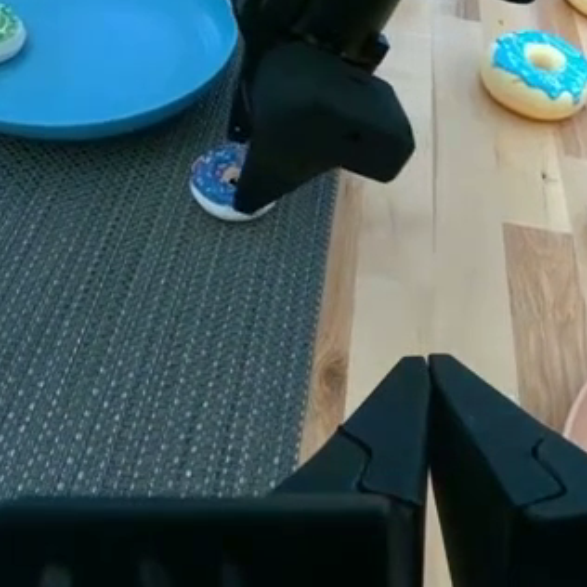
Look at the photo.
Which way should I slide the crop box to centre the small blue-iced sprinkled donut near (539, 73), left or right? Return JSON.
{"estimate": "right"}
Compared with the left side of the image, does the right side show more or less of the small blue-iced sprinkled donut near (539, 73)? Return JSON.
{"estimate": "more"}
